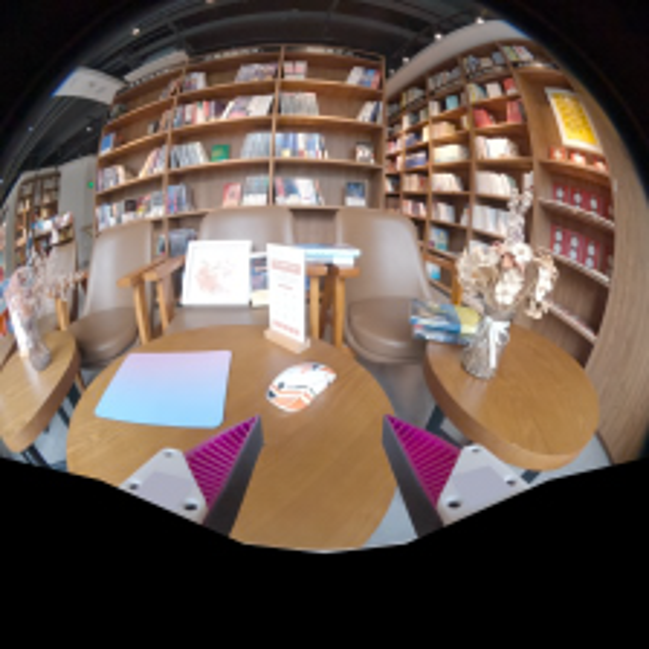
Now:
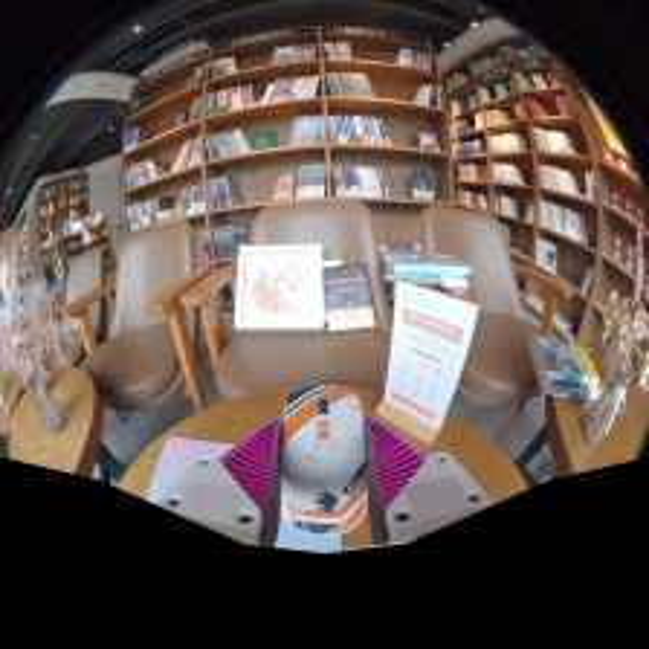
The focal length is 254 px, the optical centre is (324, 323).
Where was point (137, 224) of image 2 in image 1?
[105, 224]
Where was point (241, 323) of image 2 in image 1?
[187, 299]
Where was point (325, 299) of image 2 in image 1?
[251, 282]
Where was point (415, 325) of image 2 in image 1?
[278, 268]
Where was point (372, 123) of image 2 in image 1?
[313, 138]
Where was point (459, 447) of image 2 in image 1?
[321, 357]
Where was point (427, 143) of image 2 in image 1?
[363, 156]
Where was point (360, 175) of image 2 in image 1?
[298, 185]
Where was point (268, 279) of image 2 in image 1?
[208, 267]
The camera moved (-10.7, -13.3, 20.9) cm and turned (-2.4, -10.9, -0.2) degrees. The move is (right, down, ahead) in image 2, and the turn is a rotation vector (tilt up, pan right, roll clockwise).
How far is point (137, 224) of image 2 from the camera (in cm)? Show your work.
In image 1: (105, 224)
Lens distortion: too large to triangulate
Depth ≈ 152.8 cm
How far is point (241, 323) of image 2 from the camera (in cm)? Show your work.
In image 1: (187, 299)
Lens distortion: too large to triangulate
Depth ≈ 79.2 cm
